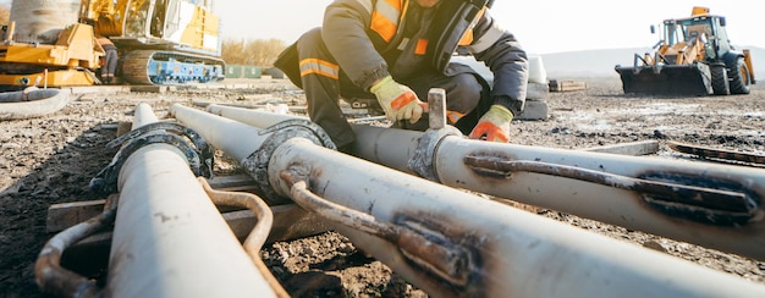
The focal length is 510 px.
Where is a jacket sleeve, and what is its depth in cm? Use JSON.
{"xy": [501, 62], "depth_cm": 187.2}
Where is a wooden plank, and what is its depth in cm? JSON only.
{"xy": [628, 148], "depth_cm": 199.5}
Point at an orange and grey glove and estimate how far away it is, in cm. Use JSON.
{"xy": [397, 100], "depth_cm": 149.6}
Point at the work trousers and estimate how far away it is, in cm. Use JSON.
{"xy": [344, 87], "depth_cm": 200.2}
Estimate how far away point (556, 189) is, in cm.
108.7
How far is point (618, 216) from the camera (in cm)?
100.6
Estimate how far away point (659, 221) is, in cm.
95.9
